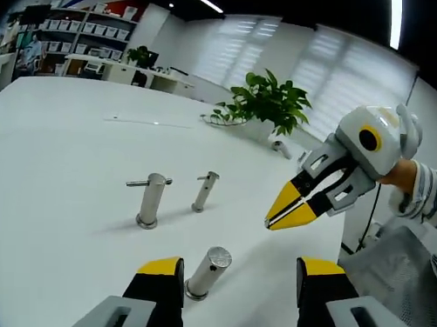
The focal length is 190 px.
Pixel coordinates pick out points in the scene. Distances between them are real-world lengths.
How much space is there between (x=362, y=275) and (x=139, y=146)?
0.493 m

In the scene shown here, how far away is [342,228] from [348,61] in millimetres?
2608

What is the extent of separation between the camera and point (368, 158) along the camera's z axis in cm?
14.2

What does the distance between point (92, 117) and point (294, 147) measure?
4.626ft

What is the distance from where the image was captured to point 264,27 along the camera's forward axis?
8.975 ft

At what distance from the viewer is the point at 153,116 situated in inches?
22.21

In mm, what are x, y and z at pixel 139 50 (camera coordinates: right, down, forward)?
(-1393, -1939, 2521)

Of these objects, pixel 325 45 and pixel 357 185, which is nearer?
pixel 357 185

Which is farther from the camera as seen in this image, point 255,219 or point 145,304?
point 255,219

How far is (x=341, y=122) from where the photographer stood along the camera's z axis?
0.537 feet

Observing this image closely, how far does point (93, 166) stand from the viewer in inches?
9.49

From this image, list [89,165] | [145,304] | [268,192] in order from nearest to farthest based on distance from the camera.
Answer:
[145,304]
[89,165]
[268,192]

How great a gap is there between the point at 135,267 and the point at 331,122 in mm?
2569

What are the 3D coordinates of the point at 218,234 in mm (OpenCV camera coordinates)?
(-1, 97, 237)

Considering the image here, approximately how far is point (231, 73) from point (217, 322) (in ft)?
11.705

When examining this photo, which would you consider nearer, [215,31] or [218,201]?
[218,201]

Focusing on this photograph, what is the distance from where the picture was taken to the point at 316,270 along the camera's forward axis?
74mm

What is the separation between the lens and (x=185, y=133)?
548 millimetres

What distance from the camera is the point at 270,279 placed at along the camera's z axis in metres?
0.196

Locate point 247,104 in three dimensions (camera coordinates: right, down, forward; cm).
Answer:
(12.8, -27.4, 82.0)

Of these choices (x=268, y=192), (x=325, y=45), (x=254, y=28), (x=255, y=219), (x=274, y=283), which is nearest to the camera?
(x=274, y=283)

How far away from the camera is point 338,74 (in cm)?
196.9

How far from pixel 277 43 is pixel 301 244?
10.771 feet
